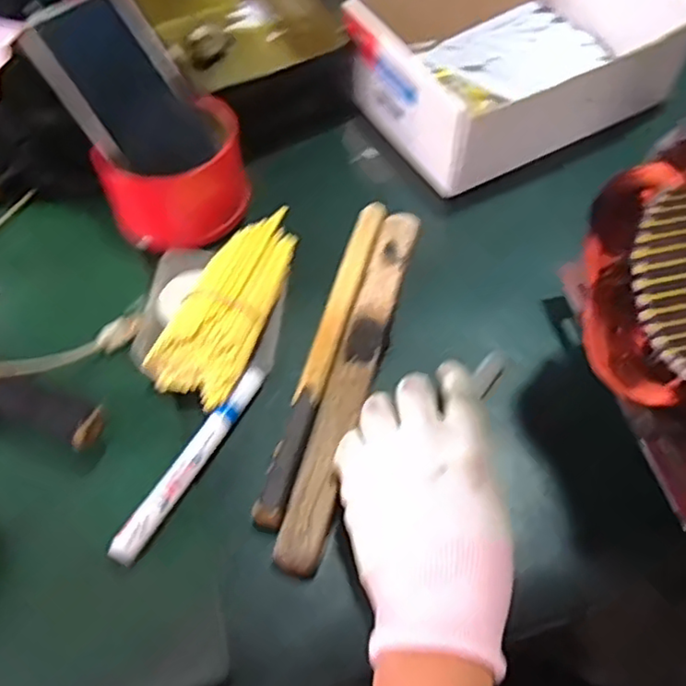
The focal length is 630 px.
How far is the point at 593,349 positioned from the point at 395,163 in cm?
27.8

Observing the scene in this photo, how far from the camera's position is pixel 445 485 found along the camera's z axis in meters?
0.327

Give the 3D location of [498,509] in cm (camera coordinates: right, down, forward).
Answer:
(8.2, 8.8, 32.8)

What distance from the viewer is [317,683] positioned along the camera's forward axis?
33.9 centimetres

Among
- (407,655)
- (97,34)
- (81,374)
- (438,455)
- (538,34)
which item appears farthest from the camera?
(538,34)

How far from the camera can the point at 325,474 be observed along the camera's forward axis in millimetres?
379

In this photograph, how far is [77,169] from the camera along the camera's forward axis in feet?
1.717

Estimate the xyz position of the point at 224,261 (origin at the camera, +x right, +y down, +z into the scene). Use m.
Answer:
(-0.085, -0.057, 0.462)

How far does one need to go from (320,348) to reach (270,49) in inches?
15.46

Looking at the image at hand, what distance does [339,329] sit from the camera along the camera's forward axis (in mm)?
435

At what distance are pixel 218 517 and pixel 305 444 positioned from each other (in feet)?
0.232

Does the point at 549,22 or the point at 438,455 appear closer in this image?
the point at 438,455

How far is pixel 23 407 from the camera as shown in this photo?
1.331 feet

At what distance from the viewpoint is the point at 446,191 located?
1.746 feet

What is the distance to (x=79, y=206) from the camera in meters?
0.526

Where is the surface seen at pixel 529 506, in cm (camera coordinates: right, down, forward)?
(11.8, 10.4, 39.2)

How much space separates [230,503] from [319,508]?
62 millimetres

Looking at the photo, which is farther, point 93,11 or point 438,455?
point 93,11

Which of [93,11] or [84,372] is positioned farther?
[93,11]

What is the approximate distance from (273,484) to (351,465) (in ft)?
0.171

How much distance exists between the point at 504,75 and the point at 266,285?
1.064ft

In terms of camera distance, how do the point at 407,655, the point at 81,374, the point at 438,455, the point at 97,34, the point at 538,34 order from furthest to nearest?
1. the point at 538,34
2. the point at 97,34
3. the point at 81,374
4. the point at 438,455
5. the point at 407,655

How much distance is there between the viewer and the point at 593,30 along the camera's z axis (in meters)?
0.638
